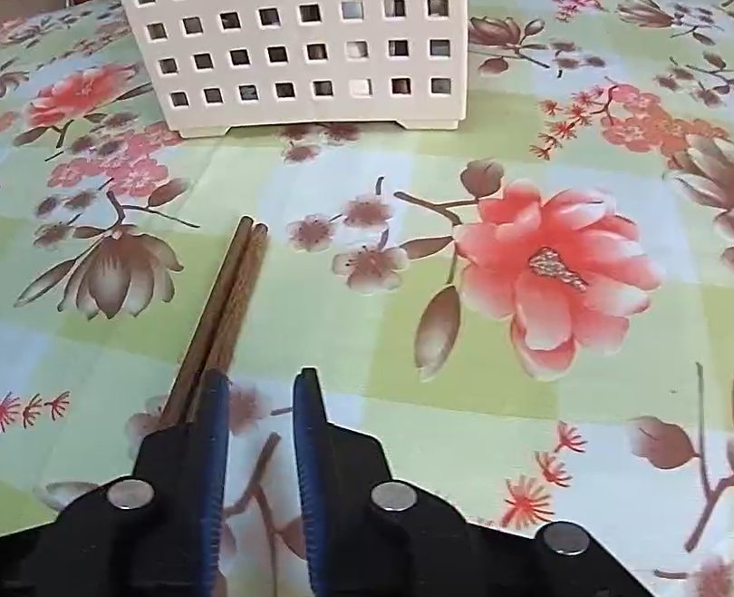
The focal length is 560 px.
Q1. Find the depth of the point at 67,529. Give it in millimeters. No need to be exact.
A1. 65 mm

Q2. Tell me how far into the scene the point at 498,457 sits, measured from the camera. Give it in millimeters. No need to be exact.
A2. 146 mm

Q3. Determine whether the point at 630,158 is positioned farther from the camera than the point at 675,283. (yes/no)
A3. Yes

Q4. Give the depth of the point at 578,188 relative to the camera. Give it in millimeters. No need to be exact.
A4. 212 mm

